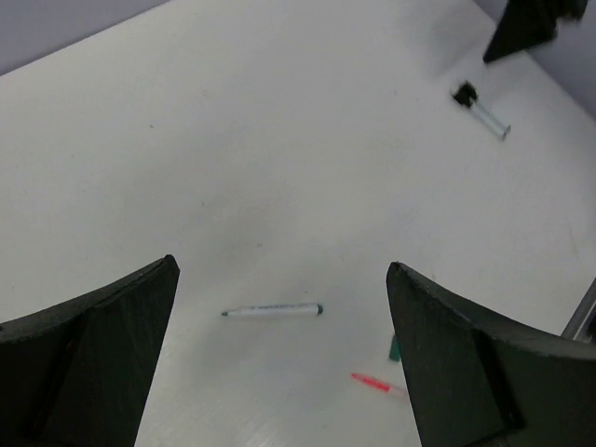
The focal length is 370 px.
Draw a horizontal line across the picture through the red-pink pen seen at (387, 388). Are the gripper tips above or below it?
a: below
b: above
b
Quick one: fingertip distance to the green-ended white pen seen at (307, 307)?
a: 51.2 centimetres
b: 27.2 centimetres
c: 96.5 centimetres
b
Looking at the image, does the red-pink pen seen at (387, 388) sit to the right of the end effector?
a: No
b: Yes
b
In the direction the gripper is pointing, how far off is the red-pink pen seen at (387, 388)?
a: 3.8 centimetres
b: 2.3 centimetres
a
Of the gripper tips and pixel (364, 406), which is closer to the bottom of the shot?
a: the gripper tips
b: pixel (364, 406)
b
